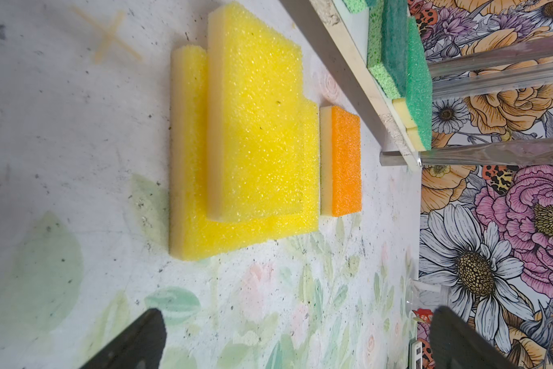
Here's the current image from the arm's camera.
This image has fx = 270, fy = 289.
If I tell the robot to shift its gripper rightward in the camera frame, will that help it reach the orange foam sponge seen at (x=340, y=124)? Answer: Yes.
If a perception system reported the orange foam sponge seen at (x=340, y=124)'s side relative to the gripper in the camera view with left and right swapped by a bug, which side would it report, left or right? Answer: Left.
